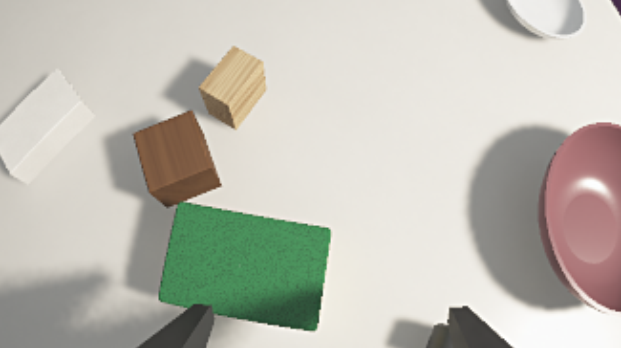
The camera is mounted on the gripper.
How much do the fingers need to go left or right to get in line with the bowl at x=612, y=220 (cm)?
21.4cm right
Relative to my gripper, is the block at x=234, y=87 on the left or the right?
Left
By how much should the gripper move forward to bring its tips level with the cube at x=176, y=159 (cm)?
Approx. 7.7cm
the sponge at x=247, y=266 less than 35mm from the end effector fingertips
No
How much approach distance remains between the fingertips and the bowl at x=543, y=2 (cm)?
Approx. 24.3cm
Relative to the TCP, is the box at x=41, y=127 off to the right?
No
